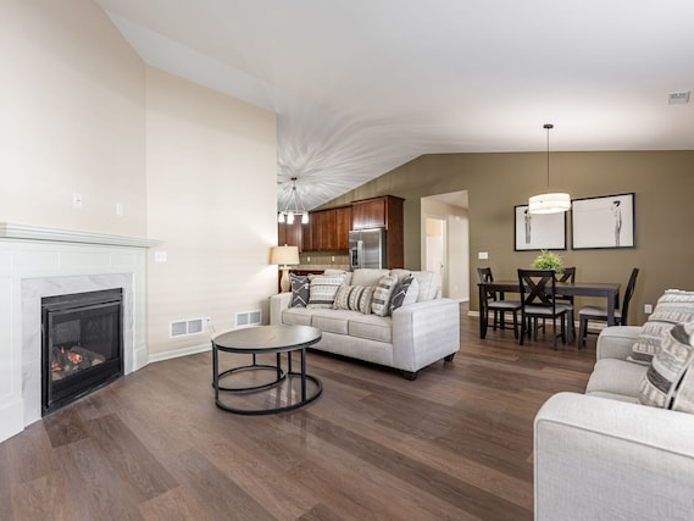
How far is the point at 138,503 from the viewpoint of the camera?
1.55 meters

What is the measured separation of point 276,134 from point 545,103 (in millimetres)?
3284

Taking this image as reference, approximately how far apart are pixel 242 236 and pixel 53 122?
2.13 m

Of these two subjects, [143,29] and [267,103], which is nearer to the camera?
[143,29]

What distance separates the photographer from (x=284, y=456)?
1853mm

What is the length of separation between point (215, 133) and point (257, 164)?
614 millimetres

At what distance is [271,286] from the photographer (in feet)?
15.8

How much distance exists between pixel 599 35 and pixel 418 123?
2.51 metres

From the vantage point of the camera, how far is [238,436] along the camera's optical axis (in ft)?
6.85

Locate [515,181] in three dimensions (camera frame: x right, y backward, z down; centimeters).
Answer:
(275, -566, -129)

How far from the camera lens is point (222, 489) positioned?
63.4 inches

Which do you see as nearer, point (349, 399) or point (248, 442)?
point (248, 442)

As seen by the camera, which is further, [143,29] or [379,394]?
[143,29]

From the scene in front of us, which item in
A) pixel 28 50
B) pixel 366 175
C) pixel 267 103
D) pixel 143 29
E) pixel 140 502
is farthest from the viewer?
pixel 366 175

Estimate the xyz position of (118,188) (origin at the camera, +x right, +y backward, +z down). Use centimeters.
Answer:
(-203, -328, -64)

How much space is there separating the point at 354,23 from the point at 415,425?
284 centimetres

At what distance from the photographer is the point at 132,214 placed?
3471mm

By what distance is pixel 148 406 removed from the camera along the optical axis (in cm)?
256

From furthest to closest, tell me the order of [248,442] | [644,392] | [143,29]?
[143,29] > [248,442] > [644,392]

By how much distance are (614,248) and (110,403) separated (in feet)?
19.5

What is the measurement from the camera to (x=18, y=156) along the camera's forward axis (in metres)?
2.34

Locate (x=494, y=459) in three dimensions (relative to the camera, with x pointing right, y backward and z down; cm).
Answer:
(75, -176, 100)

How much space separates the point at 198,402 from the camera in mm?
2617
